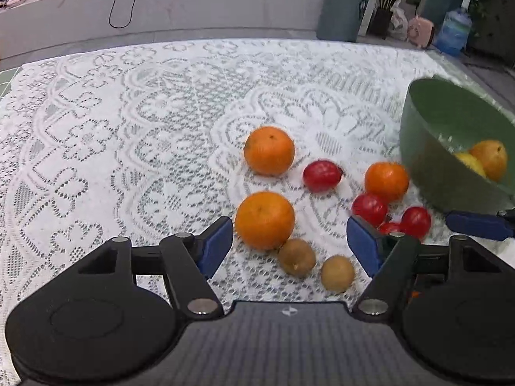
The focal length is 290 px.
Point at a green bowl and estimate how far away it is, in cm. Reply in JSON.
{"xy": [435, 142], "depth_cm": 23.7}
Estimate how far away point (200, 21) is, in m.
1.492
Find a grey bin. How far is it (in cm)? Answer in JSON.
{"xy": [343, 9], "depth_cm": 150.8}
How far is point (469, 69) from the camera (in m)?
2.078
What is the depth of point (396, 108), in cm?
42.5
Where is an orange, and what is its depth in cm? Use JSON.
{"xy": [265, 219], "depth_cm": 20.4}
